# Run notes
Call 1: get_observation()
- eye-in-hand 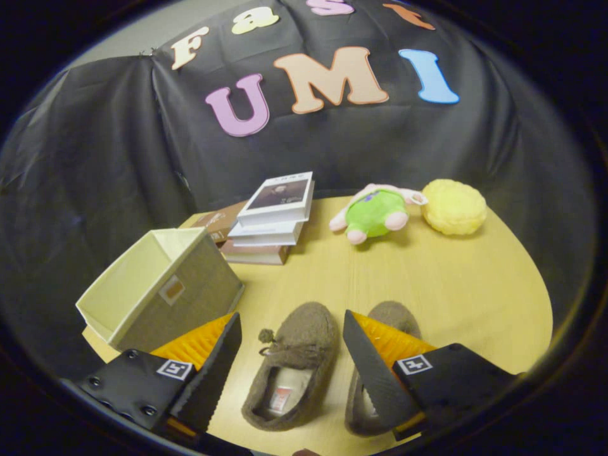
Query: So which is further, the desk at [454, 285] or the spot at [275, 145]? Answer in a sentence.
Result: In terms of distance to the camera, between the desk at [454, 285] and the spot at [275, 145] the larger belongs to the spot at [275, 145].
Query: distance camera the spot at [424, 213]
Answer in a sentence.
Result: The depth of the spot at [424, 213] is 451 mm.
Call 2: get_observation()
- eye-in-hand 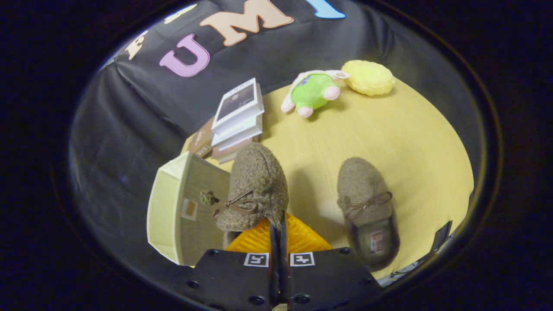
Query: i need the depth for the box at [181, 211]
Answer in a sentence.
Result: The box at [181, 211] has a depth from the camera of 173 mm.
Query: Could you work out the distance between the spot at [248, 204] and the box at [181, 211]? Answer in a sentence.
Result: distance from the spot at [248, 204] to the box at [181, 211] is roughly 145 mm
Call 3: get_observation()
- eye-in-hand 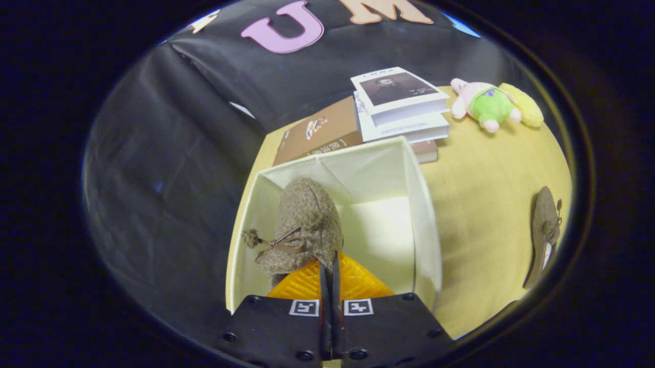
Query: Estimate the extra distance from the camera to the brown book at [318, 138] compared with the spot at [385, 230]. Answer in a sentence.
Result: The extra depth of the brown book at [318, 138] over the spot at [385, 230] is 124 mm.
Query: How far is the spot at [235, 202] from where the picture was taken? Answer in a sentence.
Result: The spot at [235, 202] appears at a camera distance of 635 mm.
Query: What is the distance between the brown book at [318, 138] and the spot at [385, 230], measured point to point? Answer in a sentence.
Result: Measured point to point, the brown book at [318, 138] and the spot at [385, 230] are 269 mm apart.
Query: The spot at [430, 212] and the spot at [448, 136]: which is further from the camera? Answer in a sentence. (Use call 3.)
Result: Between the spot at [430, 212] and the spot at [448, 136], the one lying at greater depth is the spot at [448, 136].
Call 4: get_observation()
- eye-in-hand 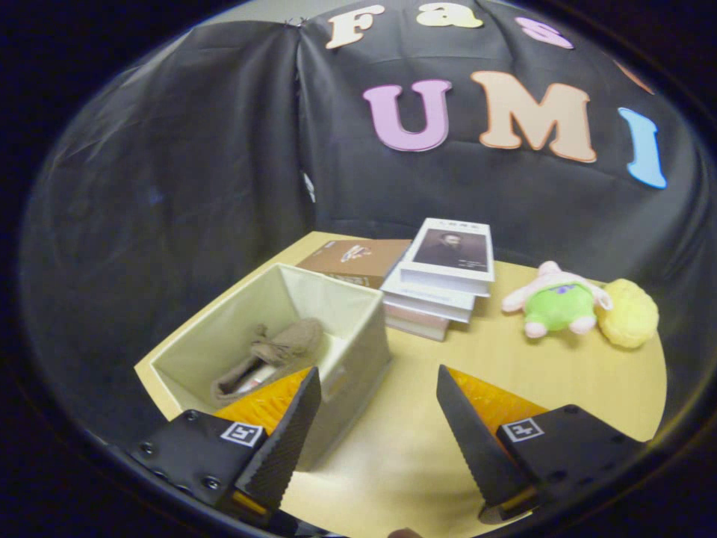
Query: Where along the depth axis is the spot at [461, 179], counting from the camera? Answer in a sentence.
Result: Along the camera's viewing axis, the spot at [461, 179] is 700 mm out.
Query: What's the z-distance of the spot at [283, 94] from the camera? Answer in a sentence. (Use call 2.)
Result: By my estimate, the spot at [283, 94] is 520 mm from the camera.
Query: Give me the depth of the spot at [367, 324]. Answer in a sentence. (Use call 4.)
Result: The distance between the lens and the spot at [367, 324] is 249 mm.
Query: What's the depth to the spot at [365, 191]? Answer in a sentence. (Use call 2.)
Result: The z-distance from the camera to the spot at [365, 191] is 169 mm.
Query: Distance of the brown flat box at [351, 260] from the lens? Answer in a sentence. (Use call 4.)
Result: The depth of the brown flat box at [351, 260] is 566 mm.
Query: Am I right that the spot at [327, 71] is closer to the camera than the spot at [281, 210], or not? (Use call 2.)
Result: No.
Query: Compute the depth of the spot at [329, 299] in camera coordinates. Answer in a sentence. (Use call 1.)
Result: The estimated depth of the spot at [329, 299] from the camera is 350 mm.
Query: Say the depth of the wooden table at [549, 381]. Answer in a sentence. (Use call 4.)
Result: In camera coordinates, the wooden table at [549, 381] has a depth of 271 mm.
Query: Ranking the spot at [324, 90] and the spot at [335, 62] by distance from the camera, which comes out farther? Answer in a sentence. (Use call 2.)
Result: Of the spot at [324, 90] and the spot at [335, 62], the more distant from the viewpoint is the spot at [335, 62].
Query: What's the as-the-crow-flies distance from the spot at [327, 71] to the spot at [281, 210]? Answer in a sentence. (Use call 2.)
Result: The actual distance between the spot at [327, 71] and the spot at [281, 210] is close to 436 mm.
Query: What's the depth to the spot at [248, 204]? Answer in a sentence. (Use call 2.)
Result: The z-distance from the camera to the spot at [248, 204] is 124 mm.
